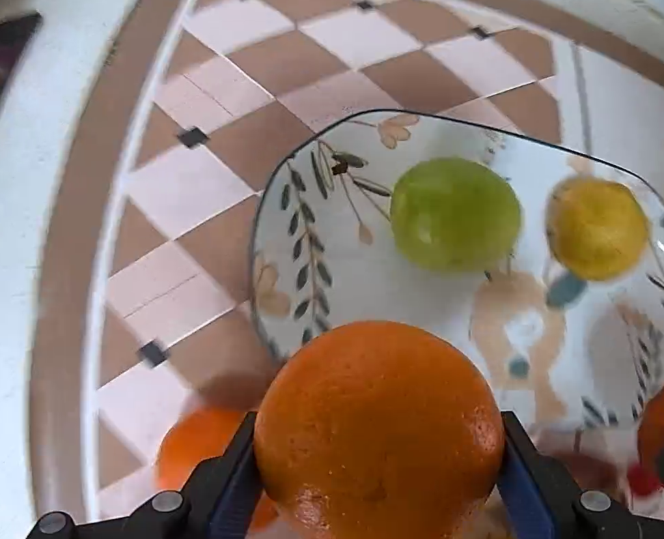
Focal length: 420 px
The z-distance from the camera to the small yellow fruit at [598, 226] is 17.2 cm.
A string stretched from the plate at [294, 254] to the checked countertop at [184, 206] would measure 6.9 cm.
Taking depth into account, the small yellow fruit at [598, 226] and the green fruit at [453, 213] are 7.9 cm apart.
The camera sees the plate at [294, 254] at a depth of 19.8 cm.
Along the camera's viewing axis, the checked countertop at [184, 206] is 21.5 cm out.
